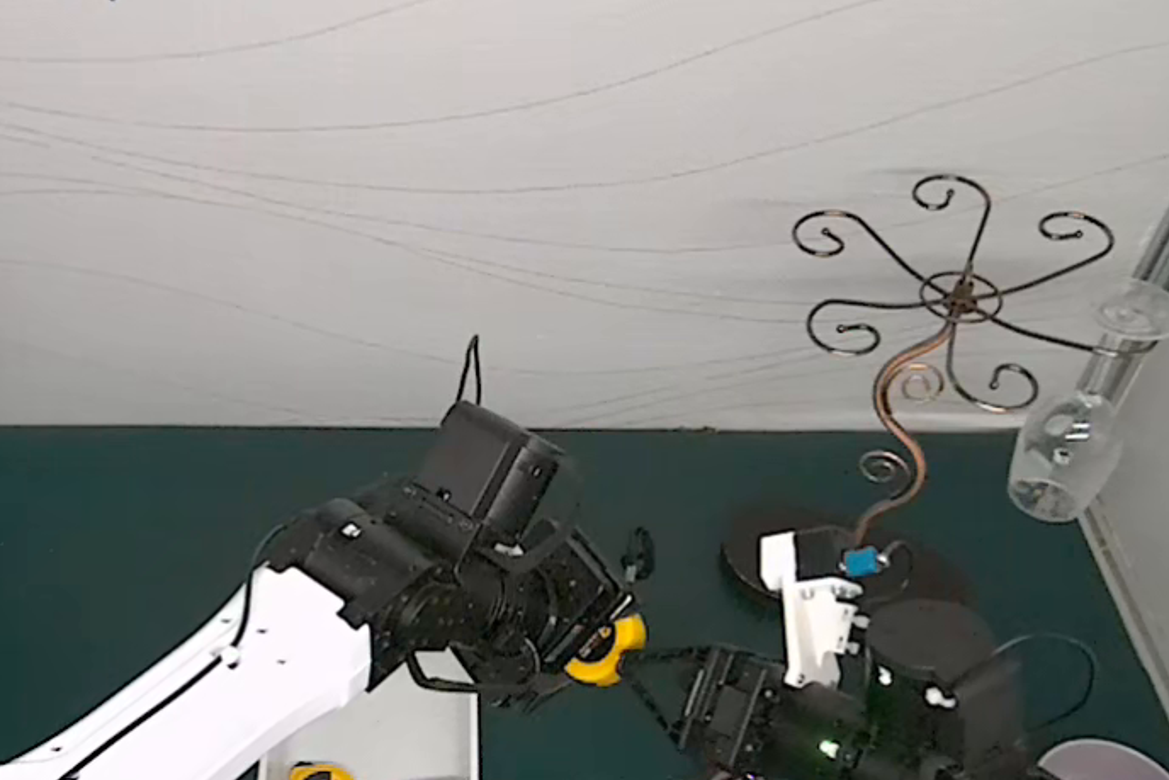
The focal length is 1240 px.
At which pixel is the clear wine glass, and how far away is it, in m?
(1056, 454), 0.902 m
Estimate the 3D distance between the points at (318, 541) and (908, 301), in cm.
52.3
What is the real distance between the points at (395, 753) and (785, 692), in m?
0.387
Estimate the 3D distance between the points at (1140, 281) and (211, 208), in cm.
83.1
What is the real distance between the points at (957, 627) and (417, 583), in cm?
26.5
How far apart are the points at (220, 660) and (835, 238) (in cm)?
61.4
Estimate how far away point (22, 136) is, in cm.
100.9
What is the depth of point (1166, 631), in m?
1.148
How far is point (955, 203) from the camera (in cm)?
94.2
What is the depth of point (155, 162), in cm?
103.9
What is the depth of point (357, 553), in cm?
58.3
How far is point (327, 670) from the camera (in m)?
0.543
